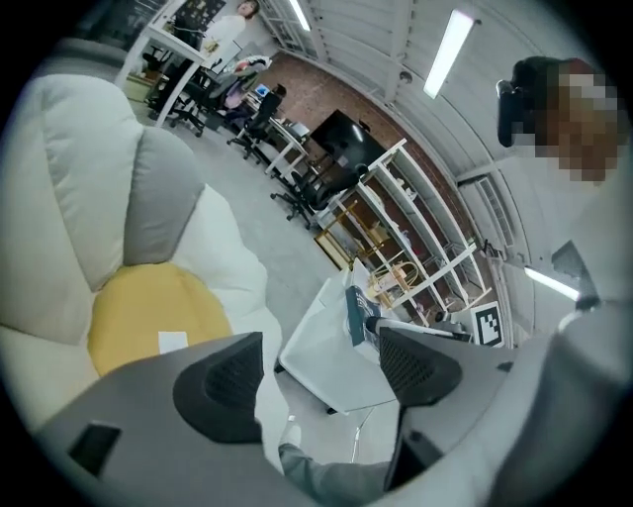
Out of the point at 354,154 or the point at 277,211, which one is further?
the point at 354,154

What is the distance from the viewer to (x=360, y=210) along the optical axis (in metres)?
2.604

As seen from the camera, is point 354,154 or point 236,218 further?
point 354,154

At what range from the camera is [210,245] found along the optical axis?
0.369 metres

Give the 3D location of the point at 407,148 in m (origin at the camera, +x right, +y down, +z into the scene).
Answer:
(1.644, -1.965, 2.159)

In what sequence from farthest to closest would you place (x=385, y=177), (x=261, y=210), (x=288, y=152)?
(x=288, y=152)
(x=385, y=177)
(x=261, y=210)

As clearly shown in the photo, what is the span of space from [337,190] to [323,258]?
0.866 meters

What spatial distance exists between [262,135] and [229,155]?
0.679 meters

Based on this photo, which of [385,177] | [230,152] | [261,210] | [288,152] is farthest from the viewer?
[288,152]

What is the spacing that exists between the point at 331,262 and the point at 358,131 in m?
2.141

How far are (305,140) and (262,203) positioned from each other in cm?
190.0

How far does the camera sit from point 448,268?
5.585 feet

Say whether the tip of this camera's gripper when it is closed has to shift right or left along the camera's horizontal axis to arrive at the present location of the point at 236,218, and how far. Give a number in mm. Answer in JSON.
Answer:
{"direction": "left", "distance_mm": 620}

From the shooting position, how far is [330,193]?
5.794 ft

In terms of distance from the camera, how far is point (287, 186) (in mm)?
2781

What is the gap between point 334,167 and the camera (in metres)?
2.473

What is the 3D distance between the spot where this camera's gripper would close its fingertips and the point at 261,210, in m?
1.519

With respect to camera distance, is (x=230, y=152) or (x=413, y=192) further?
(x=413, y=192)

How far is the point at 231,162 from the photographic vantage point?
1.537 meters

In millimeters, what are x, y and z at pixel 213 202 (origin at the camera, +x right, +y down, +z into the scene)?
(-321, -160, 388)

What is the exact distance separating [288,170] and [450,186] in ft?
10.315

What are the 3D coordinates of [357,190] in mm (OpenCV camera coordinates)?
(693, -1139, 2482)

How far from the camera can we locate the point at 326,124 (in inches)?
82.07

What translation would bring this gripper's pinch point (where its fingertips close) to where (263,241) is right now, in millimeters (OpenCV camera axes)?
(-436, -161, 1018)

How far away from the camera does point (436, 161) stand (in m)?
2.063

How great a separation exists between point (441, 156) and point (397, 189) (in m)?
1.573
